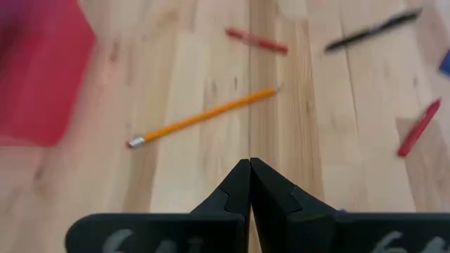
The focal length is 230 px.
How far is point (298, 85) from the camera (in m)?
0.27
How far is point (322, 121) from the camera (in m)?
0.26
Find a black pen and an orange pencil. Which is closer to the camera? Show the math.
Black pen: pixel (408, 16), depth ≈ 30.2 cm
Orange pencil: pixel (153, 135), depth ≈ 25.2 cm
Compare the depths: 25.2 < 30.2
Closer to the camera: orange pencil
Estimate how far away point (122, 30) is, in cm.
31.2
